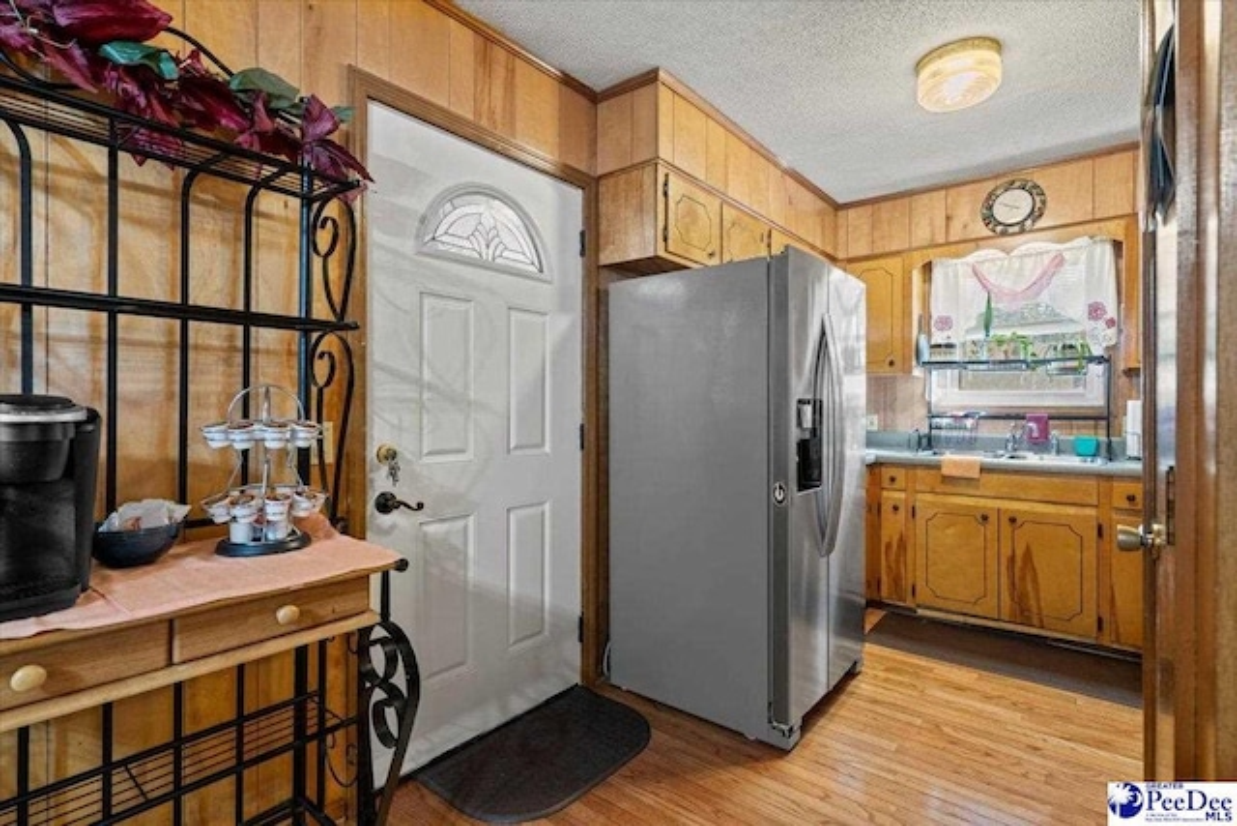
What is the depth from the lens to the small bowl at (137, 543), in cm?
114.6
